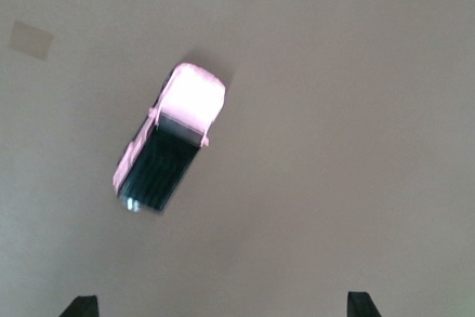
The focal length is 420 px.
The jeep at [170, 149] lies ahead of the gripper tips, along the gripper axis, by 183 mm.
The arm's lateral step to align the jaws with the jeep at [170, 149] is 57 mm left.
